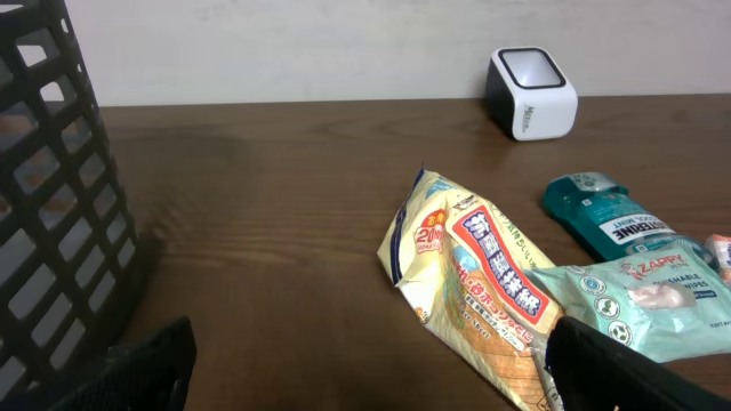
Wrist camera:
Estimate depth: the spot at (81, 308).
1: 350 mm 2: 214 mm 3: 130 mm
2
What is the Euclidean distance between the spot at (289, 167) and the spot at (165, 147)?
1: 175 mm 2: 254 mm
1
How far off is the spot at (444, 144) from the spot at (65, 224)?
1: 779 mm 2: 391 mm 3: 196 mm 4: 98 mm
2
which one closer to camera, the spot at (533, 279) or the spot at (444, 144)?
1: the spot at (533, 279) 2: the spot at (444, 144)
1
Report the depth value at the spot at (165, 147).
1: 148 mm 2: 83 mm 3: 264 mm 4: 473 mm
4
